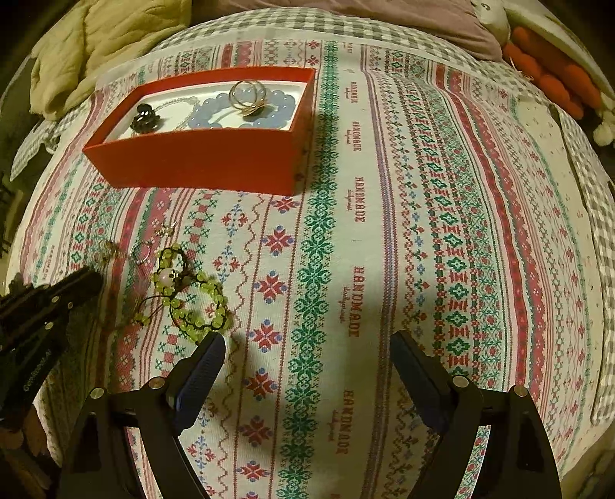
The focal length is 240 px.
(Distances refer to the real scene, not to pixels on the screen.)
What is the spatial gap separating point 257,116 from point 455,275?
0.559ft

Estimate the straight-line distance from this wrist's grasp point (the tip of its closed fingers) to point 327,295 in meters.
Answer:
0.024

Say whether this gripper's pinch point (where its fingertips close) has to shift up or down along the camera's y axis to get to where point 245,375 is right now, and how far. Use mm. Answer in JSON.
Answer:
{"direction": "down", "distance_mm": 22}

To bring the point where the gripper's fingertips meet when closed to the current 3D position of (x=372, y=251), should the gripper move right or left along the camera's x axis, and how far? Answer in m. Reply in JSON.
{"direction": "right", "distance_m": 0.037}

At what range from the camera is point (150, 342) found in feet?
0.395

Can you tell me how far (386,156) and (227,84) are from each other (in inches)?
5.71

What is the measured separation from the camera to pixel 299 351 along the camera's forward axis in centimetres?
12.4

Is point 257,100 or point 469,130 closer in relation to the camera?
point 257,100

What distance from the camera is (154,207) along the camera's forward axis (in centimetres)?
15.0

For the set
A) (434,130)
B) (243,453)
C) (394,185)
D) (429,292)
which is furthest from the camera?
(434,130)

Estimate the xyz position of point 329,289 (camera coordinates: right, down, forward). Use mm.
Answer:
(12, 11, 133)

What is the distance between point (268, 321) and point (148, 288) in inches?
3.43

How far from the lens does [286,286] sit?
135 millimetres

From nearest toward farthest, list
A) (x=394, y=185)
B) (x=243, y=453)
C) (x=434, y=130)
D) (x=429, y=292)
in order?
(x=243, y=453) < (x=429, y=292) < (x=394, y=185) < (x=434, y=130)

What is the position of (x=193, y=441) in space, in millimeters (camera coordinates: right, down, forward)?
(-68, 101, 100)

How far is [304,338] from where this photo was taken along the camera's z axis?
4.98 inches

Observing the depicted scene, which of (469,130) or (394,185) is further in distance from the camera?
(469,130)

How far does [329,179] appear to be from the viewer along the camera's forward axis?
0.159 meters

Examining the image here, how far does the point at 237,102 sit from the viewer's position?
0.463 ft

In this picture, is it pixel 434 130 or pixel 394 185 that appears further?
pixel 434 130

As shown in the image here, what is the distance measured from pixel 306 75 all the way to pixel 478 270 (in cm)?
19.3

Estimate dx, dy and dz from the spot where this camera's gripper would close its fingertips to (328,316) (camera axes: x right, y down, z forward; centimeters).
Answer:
(1.0, -1.1, 0.1)

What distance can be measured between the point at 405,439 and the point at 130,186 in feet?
0.906

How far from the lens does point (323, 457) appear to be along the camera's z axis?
0.102m

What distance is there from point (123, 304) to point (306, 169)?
165 millimetres

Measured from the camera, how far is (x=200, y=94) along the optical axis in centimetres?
14.6

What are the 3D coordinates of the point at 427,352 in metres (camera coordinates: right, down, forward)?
(0.069, 0.049, 0.120)
